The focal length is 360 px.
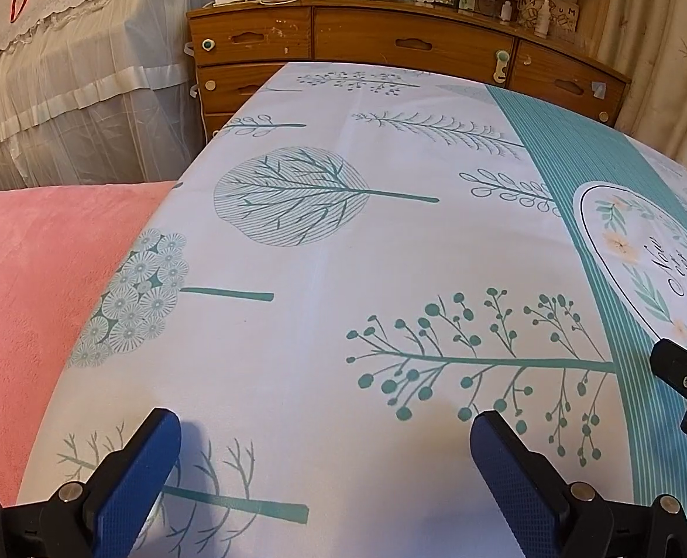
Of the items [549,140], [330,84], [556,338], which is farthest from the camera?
[330,84]

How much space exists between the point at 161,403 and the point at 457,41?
3.021ft

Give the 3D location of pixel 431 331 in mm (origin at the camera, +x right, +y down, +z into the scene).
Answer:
(35, 21, 139)

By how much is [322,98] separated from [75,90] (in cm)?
99.3

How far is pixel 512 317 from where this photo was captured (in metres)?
0.15

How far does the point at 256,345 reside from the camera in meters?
0.13

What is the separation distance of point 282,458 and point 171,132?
1121 mm

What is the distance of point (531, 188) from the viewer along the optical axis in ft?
0.73

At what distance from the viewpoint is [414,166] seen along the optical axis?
0.742 ft

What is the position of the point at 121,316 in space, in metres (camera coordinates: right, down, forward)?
(-0.096, 0.014, 0.134)

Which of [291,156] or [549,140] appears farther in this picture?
[549,140]

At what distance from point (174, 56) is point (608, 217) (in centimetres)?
110.8

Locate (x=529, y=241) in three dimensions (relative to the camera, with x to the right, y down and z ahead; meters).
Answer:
(0.105, -0.023, 0.182)

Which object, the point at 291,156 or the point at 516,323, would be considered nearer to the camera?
the point at 516,323

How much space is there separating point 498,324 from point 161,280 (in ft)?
0.50

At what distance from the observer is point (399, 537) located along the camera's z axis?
8.7 centimetres

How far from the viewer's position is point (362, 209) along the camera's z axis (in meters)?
0.19

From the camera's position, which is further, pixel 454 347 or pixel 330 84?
pixel 330 84

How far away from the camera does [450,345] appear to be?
0.14 m

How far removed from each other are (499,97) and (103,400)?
0.46m

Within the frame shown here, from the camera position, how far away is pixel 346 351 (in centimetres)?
13.2

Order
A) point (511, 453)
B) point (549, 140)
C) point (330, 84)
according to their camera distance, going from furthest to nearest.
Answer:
point (330, 84) > point (549, 140) > point (511, 453)

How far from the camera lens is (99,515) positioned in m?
0.05
